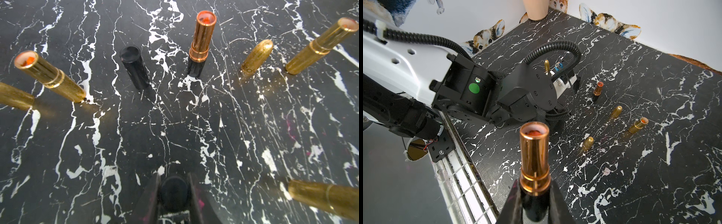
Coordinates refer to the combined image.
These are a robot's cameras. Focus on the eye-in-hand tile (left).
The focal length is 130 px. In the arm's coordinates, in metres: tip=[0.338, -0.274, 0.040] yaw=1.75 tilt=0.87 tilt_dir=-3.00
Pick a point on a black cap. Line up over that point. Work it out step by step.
Black cap: pixel (175, 191)
Spot straight below the gripper: (174, 176)
Offset right in the image ≈ -0.002 m
Offset up in the image ≈ -0.003 m
Image right, in the arm's axes = (cos(yaw), sin(yaw)) = (cos(1.75), sin(1.75)) = (-0.178, 0.984)
Image up, in the arm's axes = (-sin(yaw), cos(yaw)) = (-0.984, -0.178)
Move = offset right · image right + offset up · image up = -0.002 · (-0.178, 0.984) + (-0.003) · (-0.984, -0.178) = (0.003, -0.001) m
New position = tip + move = (0.338, -0.274) + (0.003, -0.001) = (0.341, -0.275) m
Length of the move = √(0.003² + (-0.001)²) = 0.003 m
Lined up already (within 0.02 m)? 0.003 < 0.02, so yes
